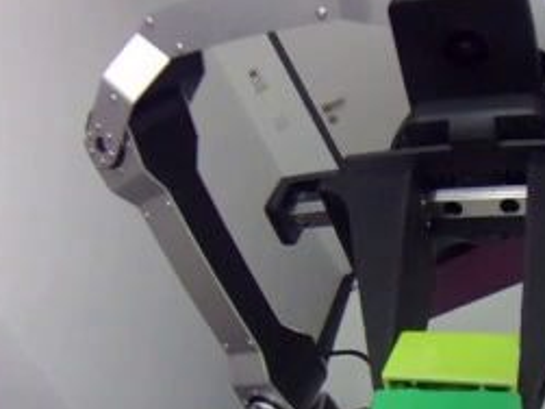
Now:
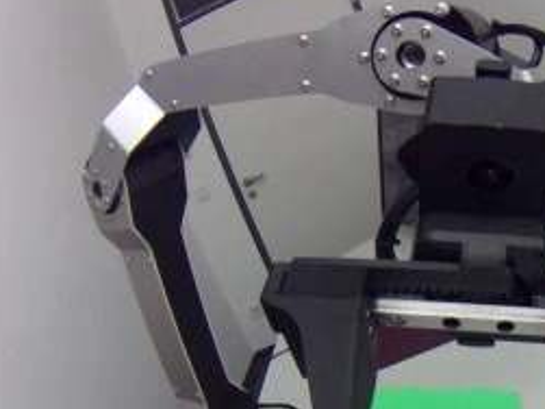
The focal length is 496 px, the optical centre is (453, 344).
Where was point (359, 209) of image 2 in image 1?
hidden
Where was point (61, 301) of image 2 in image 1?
[136, 243]
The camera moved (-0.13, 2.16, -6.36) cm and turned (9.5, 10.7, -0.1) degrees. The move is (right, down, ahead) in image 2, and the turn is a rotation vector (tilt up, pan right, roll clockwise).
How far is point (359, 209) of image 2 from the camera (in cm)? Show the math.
Same point in image 1: hidden, so can't triangulate
Depth by eye ≈ 278.4 cm
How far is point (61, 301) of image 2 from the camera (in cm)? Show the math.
Same point in image 1: (136, 243)
Lens distortion: too large to triangulate
Depth by eye ≈ 135.7 cm
